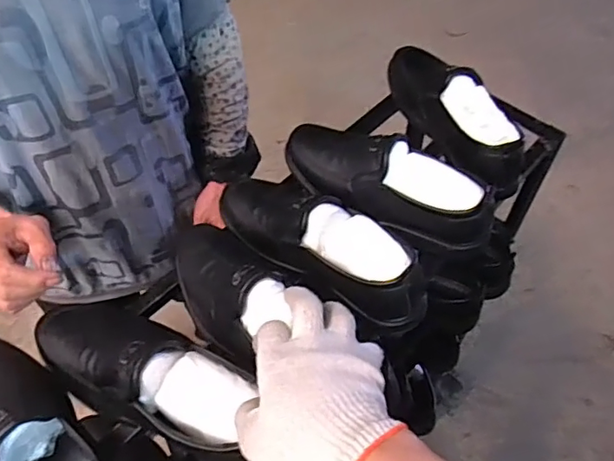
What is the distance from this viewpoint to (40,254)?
55.9 centimetres

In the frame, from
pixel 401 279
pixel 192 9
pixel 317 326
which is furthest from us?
pixel 192 9

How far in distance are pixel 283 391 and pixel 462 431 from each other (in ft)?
4.43

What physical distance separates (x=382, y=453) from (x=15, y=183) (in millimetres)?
606

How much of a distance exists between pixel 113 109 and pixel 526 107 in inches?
81.79

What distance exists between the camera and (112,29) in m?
0.65

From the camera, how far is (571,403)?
1606 mm

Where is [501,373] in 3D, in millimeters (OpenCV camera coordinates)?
(583, 427, 1631)

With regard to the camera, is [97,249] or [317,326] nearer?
[317,326]

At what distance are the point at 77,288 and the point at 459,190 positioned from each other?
0.66 meters

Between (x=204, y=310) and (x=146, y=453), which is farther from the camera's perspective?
(x=146, y=453)

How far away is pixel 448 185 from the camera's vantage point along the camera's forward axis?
60.1 centimetres

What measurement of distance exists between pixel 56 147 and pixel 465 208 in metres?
0.51

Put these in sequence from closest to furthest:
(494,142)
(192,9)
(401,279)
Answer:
(401,279)
(494,142)
(192,9)

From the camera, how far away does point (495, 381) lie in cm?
164.2

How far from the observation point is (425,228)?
0.62 meters

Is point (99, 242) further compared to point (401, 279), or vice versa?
point (99, 242)

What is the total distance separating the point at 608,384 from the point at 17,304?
1.66 meters

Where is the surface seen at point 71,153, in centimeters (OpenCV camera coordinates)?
(-31.0, -10.1, 71.8)

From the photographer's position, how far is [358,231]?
1.845 ft

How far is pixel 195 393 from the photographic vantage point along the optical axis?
18.78 inches

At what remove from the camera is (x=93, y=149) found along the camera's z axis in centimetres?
72.9

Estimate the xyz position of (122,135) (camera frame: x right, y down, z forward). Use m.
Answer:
(-0.251, -0.129, 0.743)
